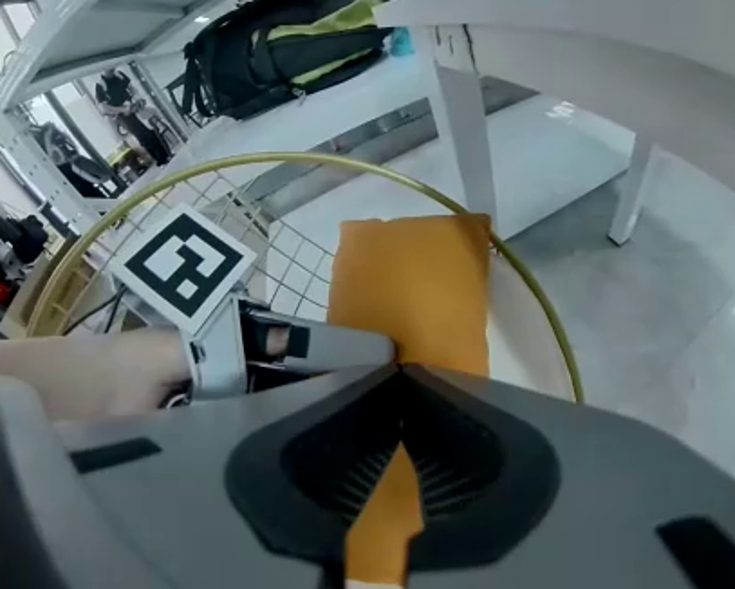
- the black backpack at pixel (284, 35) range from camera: 13 inches
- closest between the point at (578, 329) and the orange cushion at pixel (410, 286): The orange cushion at pixel (410, 286)
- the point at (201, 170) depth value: 11 inches
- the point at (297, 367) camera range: 7 inches
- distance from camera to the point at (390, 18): 7 inches
